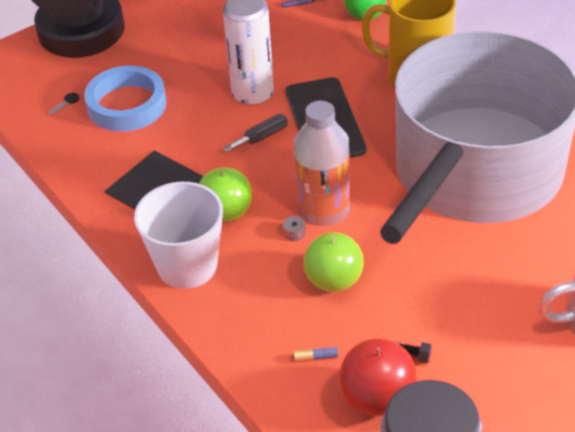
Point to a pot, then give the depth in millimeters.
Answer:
(482,111), 1386 millimeters

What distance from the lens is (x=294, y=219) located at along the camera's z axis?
1.258m

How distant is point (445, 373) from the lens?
1.122m

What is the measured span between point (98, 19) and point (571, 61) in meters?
1.348

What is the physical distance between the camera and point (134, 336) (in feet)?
6.699

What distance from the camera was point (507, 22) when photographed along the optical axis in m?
2.635

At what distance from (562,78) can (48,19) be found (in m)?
0.674

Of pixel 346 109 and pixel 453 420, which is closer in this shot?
pixel 453 420

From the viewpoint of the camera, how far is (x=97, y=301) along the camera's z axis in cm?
210.4

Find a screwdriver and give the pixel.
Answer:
[260,131]

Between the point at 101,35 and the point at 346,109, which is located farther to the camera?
the point at 101,35

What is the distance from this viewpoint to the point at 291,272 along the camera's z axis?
122.4 centimetres

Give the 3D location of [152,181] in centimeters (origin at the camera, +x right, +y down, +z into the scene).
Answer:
(-15.8, -4.0, 132.8)

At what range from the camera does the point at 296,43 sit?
150.4cm

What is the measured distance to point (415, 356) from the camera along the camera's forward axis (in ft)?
3.706

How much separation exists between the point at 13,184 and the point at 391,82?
1.143 metres

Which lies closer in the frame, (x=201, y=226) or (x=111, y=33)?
(x=201, y=226)

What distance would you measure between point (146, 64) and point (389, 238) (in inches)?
21.50

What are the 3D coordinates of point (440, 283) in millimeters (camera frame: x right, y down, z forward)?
(162, 71, 1203)
